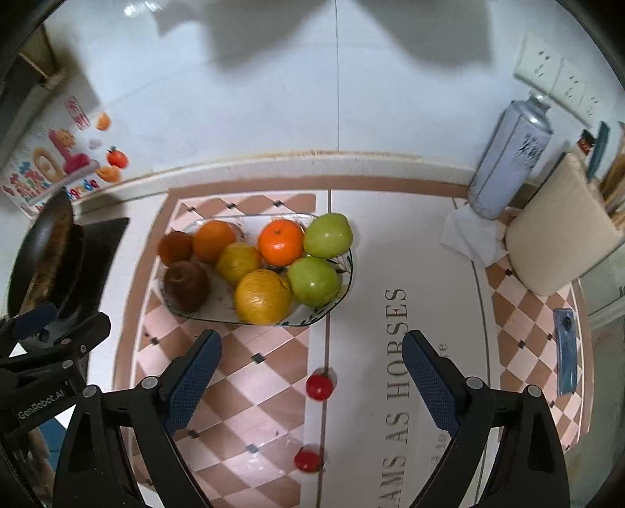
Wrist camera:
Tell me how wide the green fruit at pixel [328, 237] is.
around 58 mm
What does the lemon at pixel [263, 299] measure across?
around 61 mm
